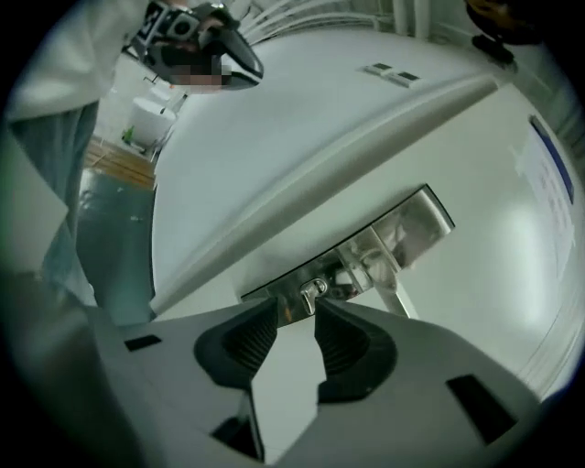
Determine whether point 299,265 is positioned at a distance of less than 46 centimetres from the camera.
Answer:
Yes
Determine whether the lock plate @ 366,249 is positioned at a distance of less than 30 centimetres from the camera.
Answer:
Yes
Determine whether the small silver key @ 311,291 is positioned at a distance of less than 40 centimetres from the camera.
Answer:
Yes
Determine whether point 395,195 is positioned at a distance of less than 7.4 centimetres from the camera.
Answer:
No
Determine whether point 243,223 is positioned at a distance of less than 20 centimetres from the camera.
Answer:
No
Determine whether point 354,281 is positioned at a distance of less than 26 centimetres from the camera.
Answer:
Yes
